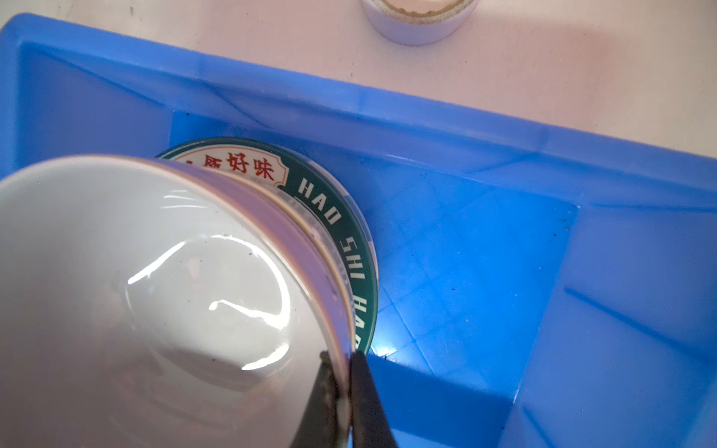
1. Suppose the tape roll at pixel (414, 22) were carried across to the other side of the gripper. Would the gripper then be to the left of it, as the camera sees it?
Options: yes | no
no
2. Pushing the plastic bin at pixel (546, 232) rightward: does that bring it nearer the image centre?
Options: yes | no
no
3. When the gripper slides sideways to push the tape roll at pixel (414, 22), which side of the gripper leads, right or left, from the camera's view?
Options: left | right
right
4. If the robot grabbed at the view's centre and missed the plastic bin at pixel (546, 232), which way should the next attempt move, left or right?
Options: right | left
right
